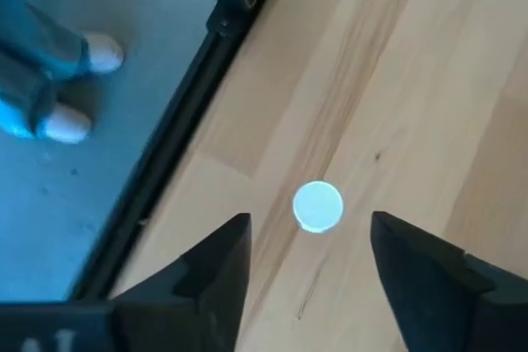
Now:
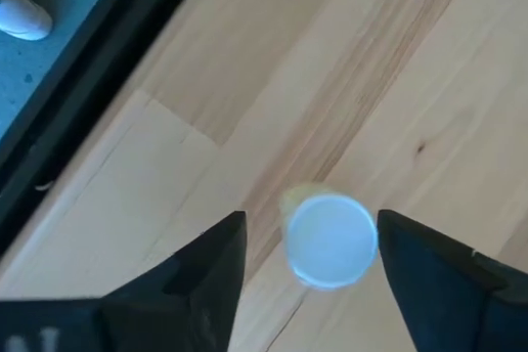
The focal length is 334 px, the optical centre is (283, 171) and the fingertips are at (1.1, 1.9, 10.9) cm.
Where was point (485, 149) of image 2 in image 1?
[420, 151]
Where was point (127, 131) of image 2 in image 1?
[192, 179]
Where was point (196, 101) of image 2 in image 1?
[232, 152]
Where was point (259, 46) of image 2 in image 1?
[265, 113]
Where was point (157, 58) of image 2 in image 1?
[204, 132]
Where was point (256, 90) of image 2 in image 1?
[267, 139]
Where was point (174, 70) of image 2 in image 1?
[216, 136]
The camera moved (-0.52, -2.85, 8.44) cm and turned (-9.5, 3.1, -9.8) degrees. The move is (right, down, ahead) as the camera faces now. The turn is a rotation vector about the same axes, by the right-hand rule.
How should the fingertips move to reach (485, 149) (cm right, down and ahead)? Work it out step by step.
Same point in image 1: (420, 151)
Lens distortion: small
Without the rotation = (420, 151) rotated by (9.5, -3.1, 9.8) degrees = (408, 118)
Shift in x = 408 - 485 = -77 px
Pixels from centre = 408 - 283 = 125 px
Depth = (focal length × move right - pixels from centre × move ahead) / shift = (334 × (-0.52) - 125 × 8.44) / (-77) = (-173.68 - 1055) / (-77) = -1228.68 / (-77) = 16.0 cm
Right of the camera = (x - centre x) × depth / focal length = (485 - 283) × 16.0 / 334 = 9.7 cm
Down from the camera = (y - centre y) × depth / focal length = (149 - 171) × 16.0 / 334 = -1.1 cm
From the fingertips = (right, down, depth) - fingertips = (9.7, -1.1, 16.0) - (1.1, 1.9, 10.9) = (8.6, -3.0, 5.1) cm
Is that point where the fingertips would close? no
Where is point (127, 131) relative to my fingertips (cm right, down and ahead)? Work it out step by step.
Same point in image 1: (192, 179)
Lens distortion: small
Without the rotation = (192, 179) rotated by (9.5, -3.1, 9.8) degrees = (176, 105)
Shift in x = 176 - 127 = 49 px
Pixels from centre = 176 - 283 = -107 px
Depth = (focal length × move right - pixels from centre × move ahead) / shift = (334 × (-0.52) - (-107) × 8.44) / 49 = (-173.68 - (-903.08)) / 49 = 729.4 / 49 = 14.9 cm
Right of the camera = (x - centre x) × depth / focal length = (127 - 283) × 14.9 / 334 = -7.0 cm
Down from the camera = (y - centre y) × depth / focal length = (131 - 171) × 14.9 / 334 = -1.8 cm
From the fingertips = (right, down, depth) - fingertips = (-7.0, -1.8, 14.9) - (1.1, 1.9, 10.9) = (-8.1, -3.7, 4.0) cm
Is that point where the fingertips would close? no
